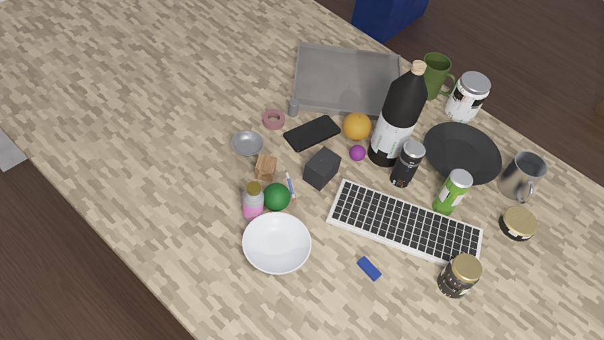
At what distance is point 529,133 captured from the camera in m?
2.288

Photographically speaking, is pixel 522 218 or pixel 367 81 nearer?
pixel 522 218

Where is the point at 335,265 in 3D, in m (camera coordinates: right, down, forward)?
(0.074, 0.212, 1.068)

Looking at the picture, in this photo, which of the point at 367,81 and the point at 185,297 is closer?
the point at 185,297

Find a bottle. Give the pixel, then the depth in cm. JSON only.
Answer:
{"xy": [253, 202], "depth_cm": 103.6}

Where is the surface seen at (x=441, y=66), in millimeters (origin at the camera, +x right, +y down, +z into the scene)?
(401, -298, 1385)

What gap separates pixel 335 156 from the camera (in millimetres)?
1165

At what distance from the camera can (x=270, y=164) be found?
3.788 feet

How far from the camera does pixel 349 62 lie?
4.804 ft

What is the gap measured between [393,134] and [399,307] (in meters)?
0.394

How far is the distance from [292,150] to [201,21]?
0.566m

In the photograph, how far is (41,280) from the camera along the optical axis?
1.626 meters

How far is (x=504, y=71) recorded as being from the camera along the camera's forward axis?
2539 mm

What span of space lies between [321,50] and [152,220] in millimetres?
743

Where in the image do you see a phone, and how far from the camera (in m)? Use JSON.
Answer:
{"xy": [311, 133], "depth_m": 1.275}

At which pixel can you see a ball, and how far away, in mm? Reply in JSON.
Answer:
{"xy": [357, 152], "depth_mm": 1214}

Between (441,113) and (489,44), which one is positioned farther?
(489,44)

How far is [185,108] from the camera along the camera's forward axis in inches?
50.68

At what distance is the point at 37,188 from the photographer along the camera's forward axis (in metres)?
1.828

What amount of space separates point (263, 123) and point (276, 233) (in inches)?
12.88
